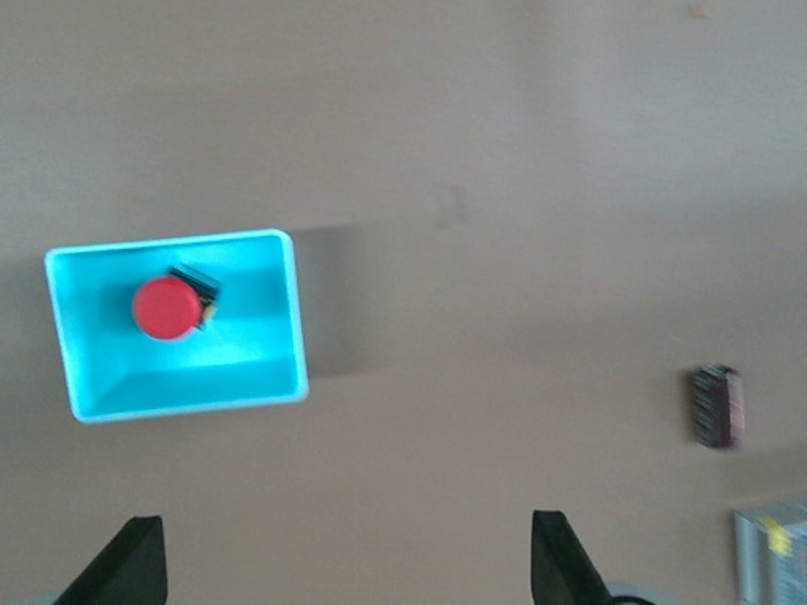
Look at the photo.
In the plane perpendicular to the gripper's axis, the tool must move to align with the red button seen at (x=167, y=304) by 4.6 inches left and 1.6 inches up.
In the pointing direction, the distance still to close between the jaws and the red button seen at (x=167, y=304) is 7.5 inches.
